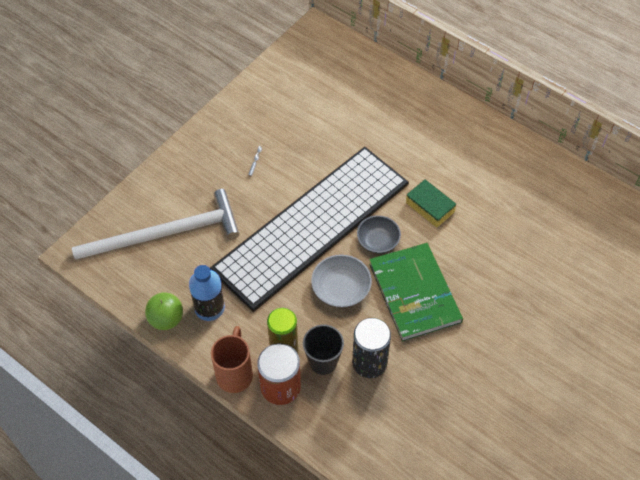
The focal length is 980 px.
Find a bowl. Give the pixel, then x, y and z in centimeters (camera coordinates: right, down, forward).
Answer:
(378, 234), at (11.8, -1.1, 197.1)

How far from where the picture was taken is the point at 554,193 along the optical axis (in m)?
2.028

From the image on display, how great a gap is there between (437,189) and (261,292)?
42.2 cm

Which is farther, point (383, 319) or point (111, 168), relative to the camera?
point (111, 168)

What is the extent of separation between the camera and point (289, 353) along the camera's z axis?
5.626ft

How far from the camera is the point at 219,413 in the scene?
8.492ft

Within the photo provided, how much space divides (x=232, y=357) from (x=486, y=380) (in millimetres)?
472

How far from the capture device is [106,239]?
1944mm

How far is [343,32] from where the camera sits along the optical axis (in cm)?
227.3

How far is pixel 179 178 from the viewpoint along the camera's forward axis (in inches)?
80.80

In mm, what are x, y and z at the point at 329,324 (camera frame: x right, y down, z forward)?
(18, 161, 1868)

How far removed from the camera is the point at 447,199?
198.3cm

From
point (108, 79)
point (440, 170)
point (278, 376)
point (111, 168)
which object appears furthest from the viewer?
point (108, 79)

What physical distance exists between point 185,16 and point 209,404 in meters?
1.435

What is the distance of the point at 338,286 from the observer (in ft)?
6.259

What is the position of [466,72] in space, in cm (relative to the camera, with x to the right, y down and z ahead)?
(31.8, -36.3, 212.3)

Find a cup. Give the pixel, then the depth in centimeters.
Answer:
[323,348], 183.1 centimeters

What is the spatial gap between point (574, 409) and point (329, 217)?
0.601 meters

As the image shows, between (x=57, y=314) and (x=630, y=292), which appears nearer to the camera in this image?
(x=630, y=292)
